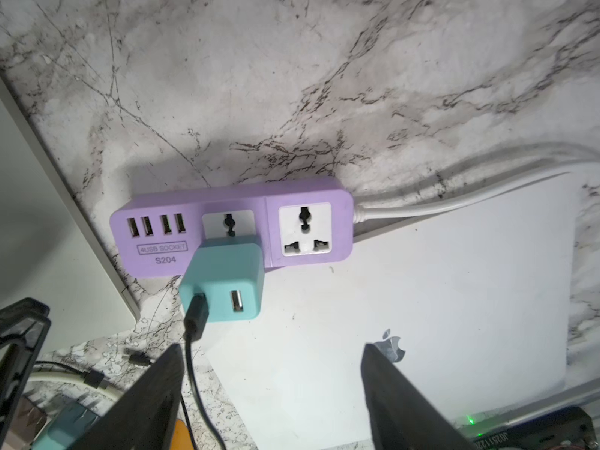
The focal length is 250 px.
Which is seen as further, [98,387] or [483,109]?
[98,387]

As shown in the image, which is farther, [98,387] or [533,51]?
[98,387]

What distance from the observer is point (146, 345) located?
0.223 meters

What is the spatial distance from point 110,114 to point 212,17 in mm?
90

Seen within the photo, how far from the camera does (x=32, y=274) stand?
0.177 meters

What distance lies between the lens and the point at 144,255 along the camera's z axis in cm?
16.3

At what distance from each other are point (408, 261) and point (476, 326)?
92 mm

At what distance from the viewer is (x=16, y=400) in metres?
0.121

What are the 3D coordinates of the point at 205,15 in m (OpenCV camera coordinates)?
(-0.058, -0.119, 0.145)

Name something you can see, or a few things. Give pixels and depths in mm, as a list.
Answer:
- purple power strip [309,203]: 161 mm
- teal laptop charger [222,284]: 124 mm

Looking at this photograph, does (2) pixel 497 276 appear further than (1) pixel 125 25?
Yes

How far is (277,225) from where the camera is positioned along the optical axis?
164 millimetres

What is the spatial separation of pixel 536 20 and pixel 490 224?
0.122 metres

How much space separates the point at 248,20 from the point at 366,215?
14.1 centimetres

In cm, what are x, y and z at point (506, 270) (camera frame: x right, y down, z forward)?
(16.2, 3.3, 21.9)

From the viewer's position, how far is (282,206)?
16.0cm

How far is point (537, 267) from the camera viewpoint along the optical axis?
0.722 feet

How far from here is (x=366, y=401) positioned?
98mm
